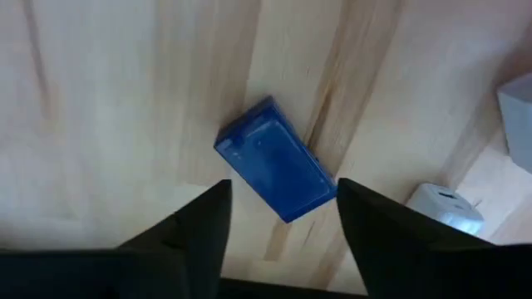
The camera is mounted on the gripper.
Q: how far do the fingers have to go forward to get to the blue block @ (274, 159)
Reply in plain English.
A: To be level with the blue block @ (274, 159), the gripper must still advance 27 millimeters.
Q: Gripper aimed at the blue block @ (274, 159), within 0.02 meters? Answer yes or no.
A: yes
